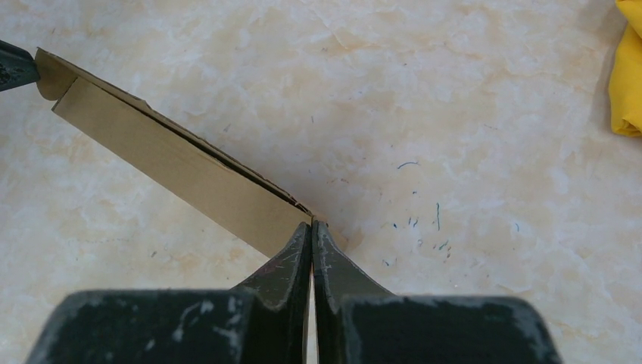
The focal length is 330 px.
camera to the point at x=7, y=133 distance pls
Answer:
around 38.3 cm
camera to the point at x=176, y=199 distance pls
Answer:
around 33.1 cm
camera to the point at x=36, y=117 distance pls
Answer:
around 38.4 cm
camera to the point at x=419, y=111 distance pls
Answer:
around 32.0 cm
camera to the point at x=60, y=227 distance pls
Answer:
around 34.1 cm
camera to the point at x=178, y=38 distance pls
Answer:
around 38.5 cm
